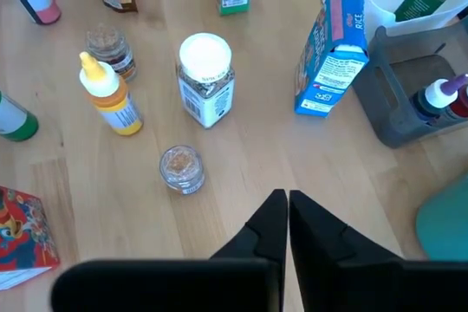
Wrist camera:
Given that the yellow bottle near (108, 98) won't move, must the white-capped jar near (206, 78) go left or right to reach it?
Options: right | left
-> left
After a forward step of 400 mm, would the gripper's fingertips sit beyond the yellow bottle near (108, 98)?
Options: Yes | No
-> Yes
